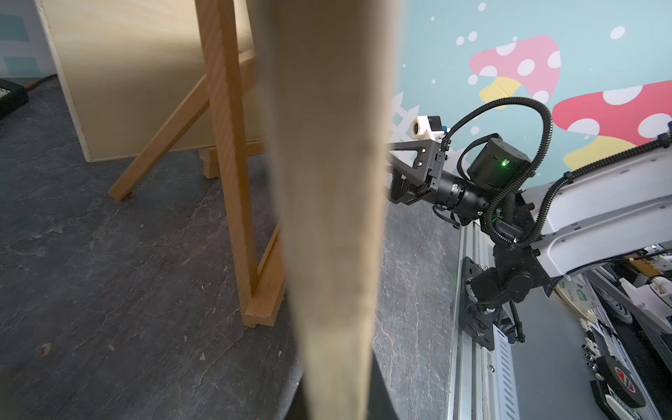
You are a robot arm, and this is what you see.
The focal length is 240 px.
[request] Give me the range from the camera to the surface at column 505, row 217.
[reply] 13.8 in
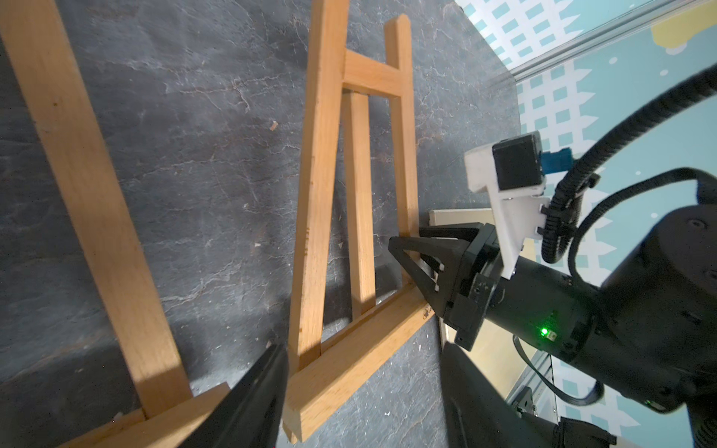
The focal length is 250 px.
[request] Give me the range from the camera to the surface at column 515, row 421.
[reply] 2.4 in
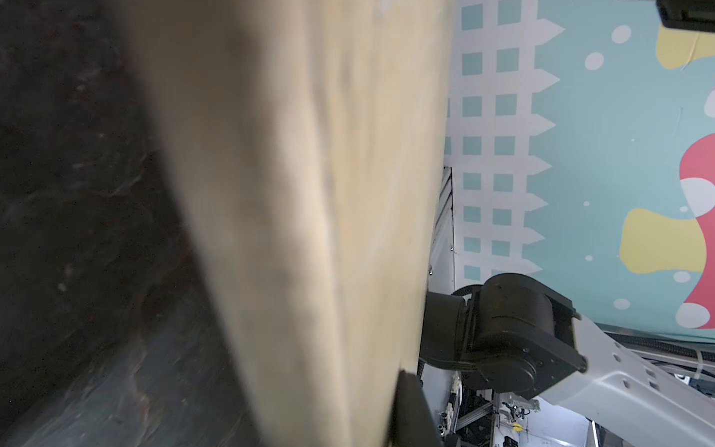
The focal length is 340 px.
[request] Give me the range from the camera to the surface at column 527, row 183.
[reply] 21.0 in
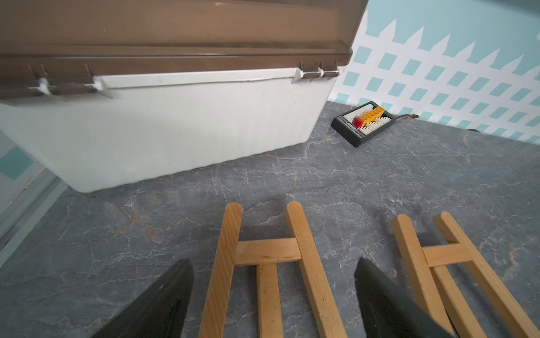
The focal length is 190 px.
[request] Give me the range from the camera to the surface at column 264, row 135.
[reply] 10.0 in
